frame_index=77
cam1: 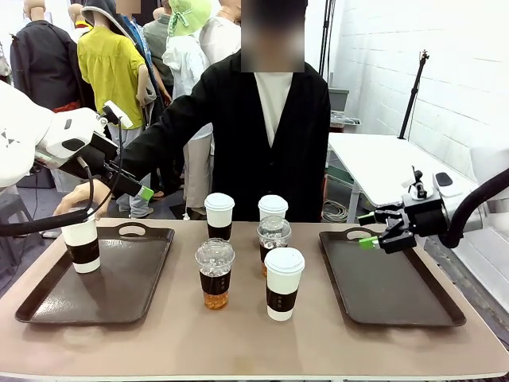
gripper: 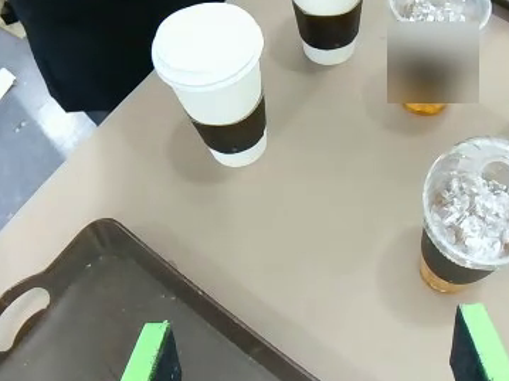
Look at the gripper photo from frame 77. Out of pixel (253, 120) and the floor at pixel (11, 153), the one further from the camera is the floor at pixel (11, 153).
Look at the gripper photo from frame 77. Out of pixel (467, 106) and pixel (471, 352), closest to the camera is pixel (471, 352).
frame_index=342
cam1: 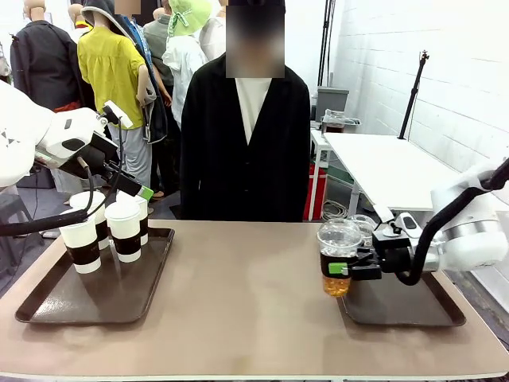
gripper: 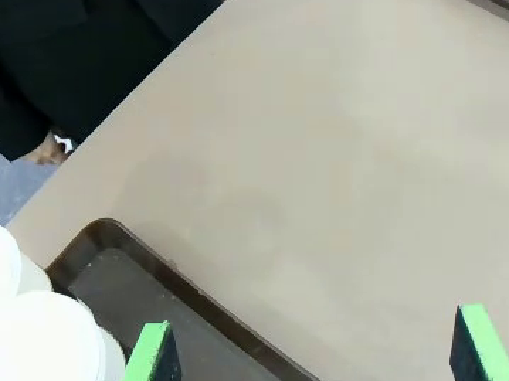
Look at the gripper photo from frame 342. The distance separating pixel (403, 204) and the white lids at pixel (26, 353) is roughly 0.36 metres.
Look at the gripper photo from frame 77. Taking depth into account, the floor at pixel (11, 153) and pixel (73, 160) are 1.37 metres apart.
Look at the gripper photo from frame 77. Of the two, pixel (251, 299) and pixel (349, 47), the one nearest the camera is pixel (251, 299).
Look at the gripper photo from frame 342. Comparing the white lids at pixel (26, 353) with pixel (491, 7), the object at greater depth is pixel (491, 7).
